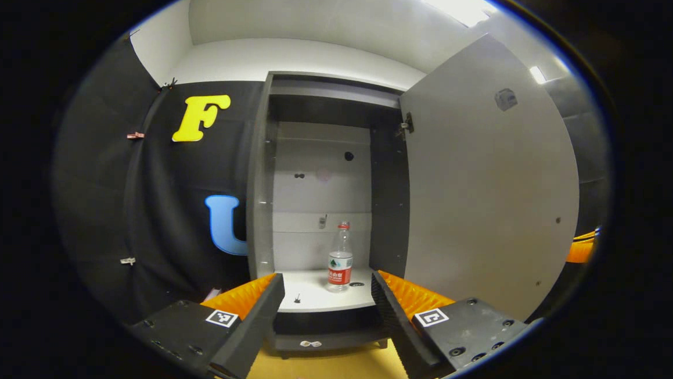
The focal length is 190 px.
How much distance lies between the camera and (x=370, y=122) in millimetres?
609

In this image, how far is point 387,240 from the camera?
0.508 meters

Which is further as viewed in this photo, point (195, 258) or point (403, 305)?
point (195, 258)

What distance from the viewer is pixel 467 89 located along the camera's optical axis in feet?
0.733

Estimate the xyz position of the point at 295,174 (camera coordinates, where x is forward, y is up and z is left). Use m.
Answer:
(0.592, 0.055, 0.134)

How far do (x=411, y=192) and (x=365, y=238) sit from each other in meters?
0.298

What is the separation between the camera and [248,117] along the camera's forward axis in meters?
0.766

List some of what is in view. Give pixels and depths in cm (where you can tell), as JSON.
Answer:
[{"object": "open cabinet", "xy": [261, 207]}, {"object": "white shelf", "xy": [310, 297], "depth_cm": 38.3}, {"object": "bottle", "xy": [339, 257], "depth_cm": 43.8}]

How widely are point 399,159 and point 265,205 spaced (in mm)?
371

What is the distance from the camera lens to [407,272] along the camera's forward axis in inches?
14.77

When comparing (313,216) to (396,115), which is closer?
(396,115)

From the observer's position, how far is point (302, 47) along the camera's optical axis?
37.93 inches

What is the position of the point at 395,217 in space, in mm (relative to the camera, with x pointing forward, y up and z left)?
(476, -84, -159)

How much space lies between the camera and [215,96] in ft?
2.341

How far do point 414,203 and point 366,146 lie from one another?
0.363m

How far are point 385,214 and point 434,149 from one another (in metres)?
0.266

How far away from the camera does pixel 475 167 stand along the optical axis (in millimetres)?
237

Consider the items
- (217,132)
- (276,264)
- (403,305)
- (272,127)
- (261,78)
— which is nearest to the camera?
(403,305)
